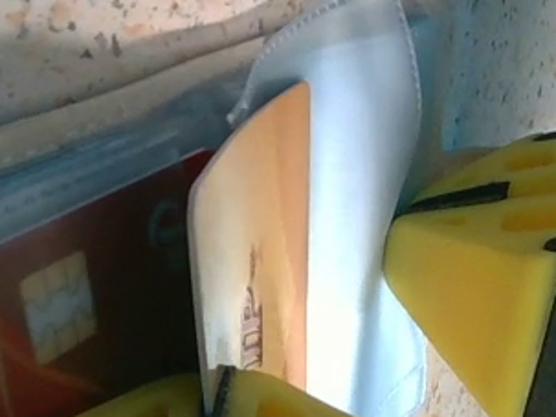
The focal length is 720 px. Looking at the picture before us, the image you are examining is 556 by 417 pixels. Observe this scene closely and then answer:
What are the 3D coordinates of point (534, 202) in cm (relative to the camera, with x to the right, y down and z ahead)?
(4.6, -0.1, 13.6)

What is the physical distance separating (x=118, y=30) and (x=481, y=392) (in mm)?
90

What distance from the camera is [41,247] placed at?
0.07 m

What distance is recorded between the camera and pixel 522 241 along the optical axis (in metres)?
0.12

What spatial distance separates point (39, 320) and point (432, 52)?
113 mm

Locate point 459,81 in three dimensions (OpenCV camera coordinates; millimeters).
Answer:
(44, -31, 176)

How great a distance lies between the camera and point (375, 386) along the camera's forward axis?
162 millimetres

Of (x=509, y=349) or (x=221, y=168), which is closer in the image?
(x=221, y=168)

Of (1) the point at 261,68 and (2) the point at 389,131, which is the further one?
(2) the point at 389,131

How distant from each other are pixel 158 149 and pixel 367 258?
2.74 inches

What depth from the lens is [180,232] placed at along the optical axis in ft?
0.29

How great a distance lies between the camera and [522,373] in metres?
0.12

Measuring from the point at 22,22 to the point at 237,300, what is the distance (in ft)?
0.15

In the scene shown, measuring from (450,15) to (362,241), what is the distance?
0.196ft

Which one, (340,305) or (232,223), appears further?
(340,305)

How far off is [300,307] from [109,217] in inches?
2.06

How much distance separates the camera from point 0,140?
0.08m

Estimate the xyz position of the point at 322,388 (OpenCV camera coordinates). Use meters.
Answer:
(0.008, 0.035, 0.143)

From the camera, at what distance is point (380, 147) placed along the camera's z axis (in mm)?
136

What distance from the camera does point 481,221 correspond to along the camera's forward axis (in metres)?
0.14

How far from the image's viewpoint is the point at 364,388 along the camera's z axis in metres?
0.16

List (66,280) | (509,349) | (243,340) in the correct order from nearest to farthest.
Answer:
(66,280) → (243,340) → (509,349)

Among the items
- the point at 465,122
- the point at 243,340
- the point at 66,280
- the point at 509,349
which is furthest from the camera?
the point at 465,122
